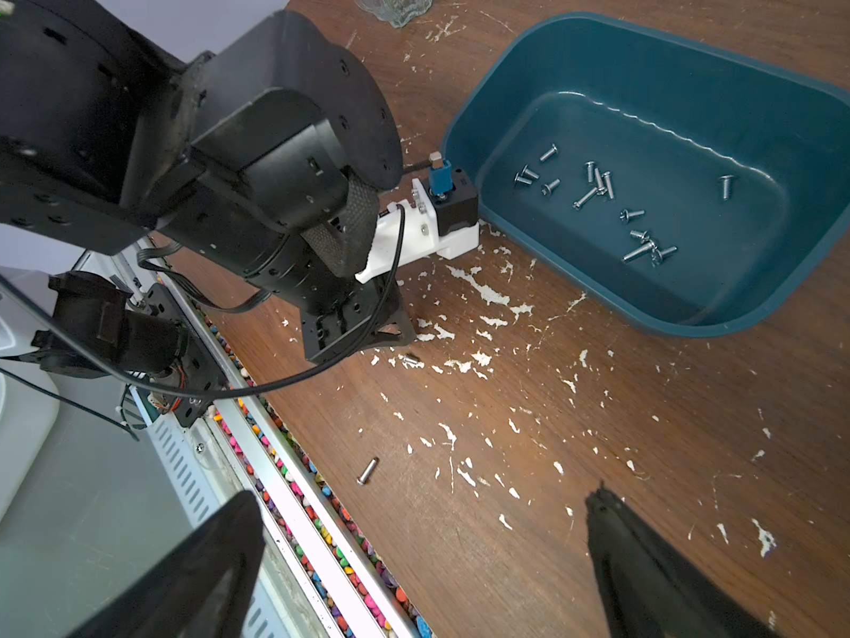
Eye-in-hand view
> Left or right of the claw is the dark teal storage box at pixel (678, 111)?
right
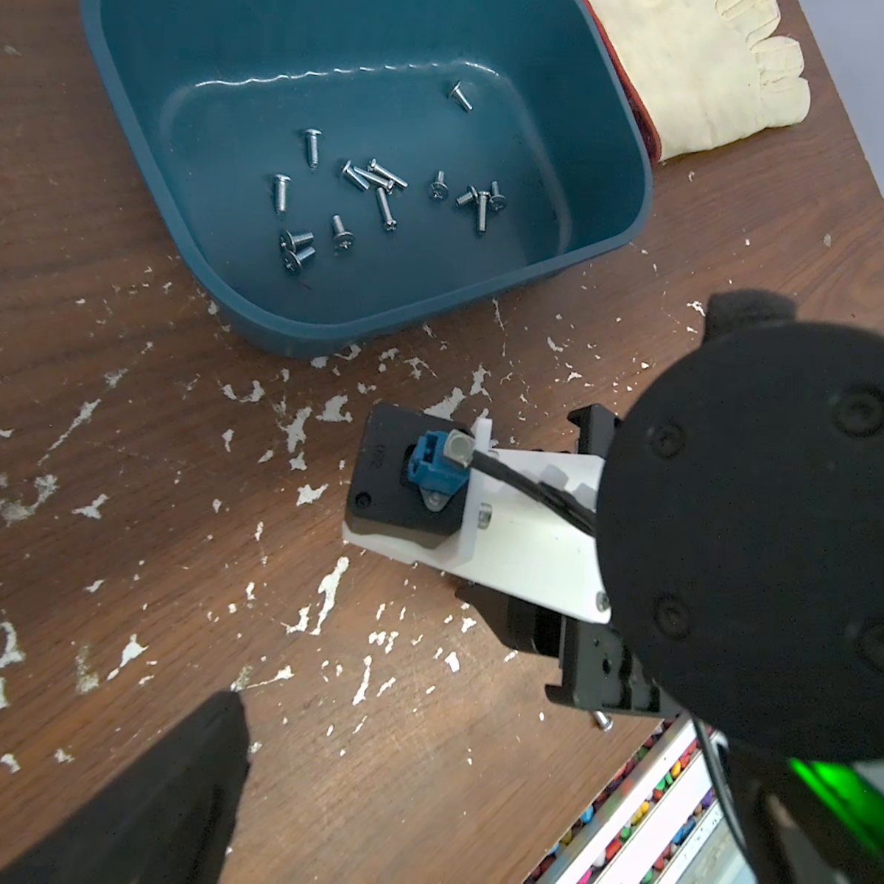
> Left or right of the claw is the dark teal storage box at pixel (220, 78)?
left
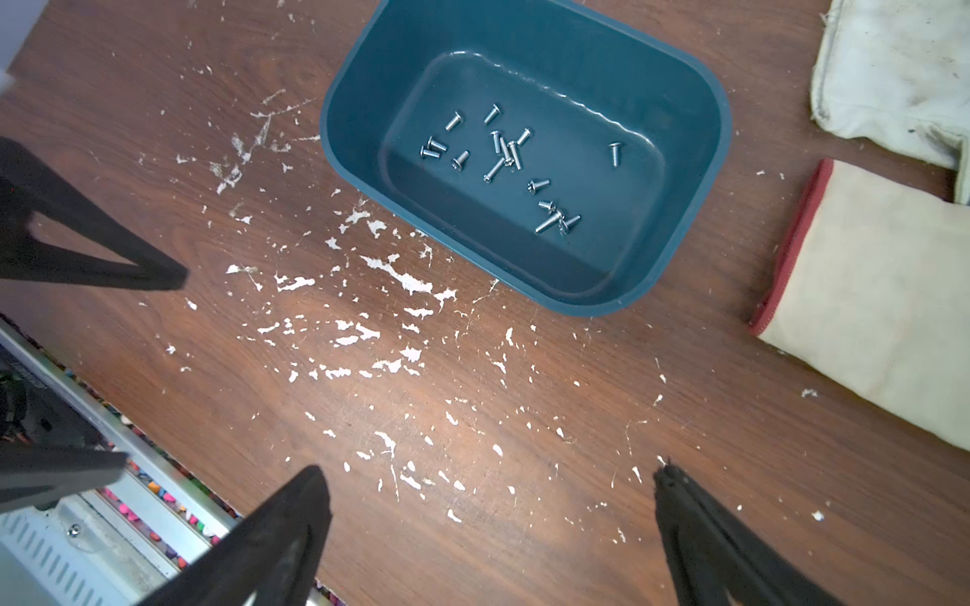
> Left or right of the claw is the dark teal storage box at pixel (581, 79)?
right
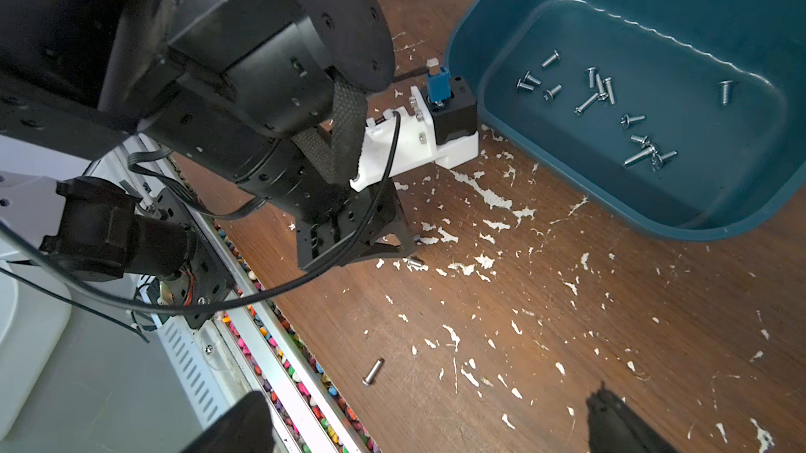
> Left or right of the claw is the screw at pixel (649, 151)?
right
